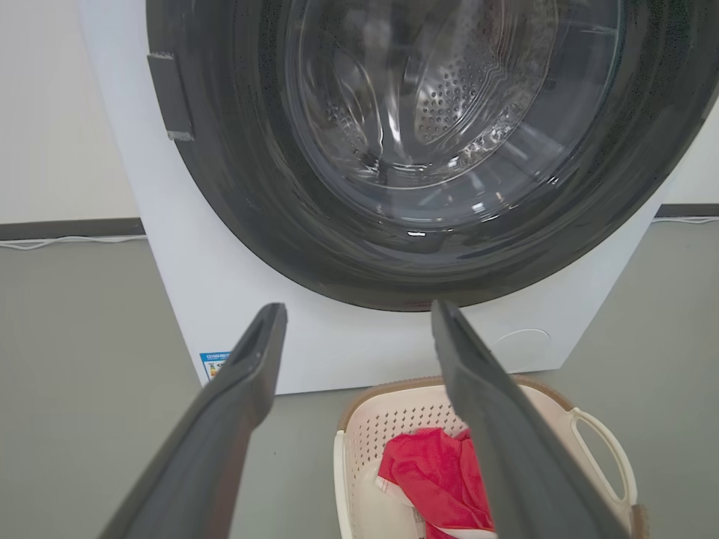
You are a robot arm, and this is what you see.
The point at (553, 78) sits 35.1 cm from the camera.
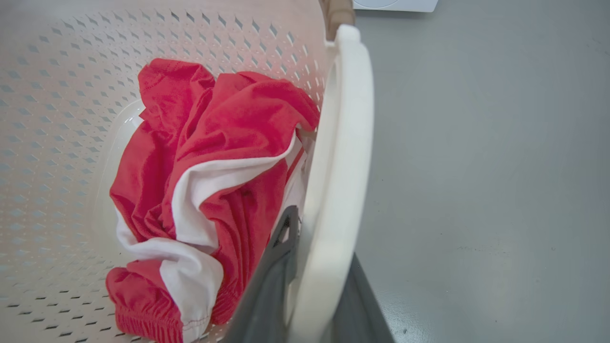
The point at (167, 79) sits 19.3 cm from the camera.
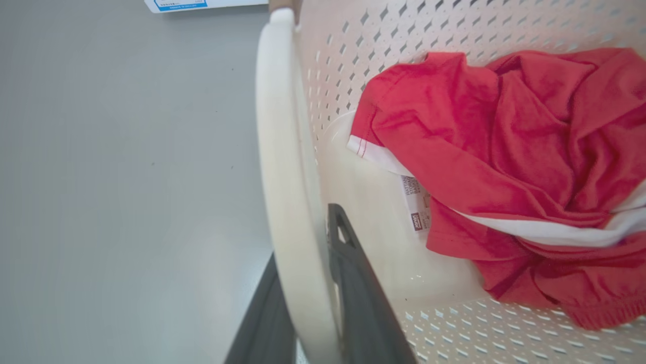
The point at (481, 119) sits 19.3 cm from the camera.
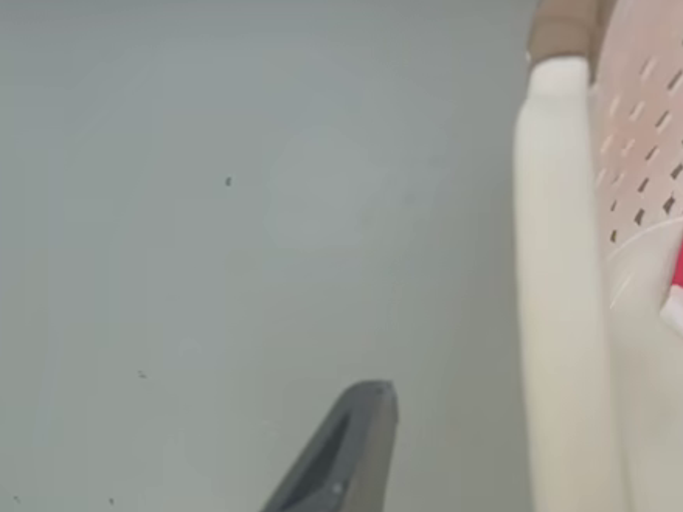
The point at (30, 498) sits 27.5 cm from the camera.
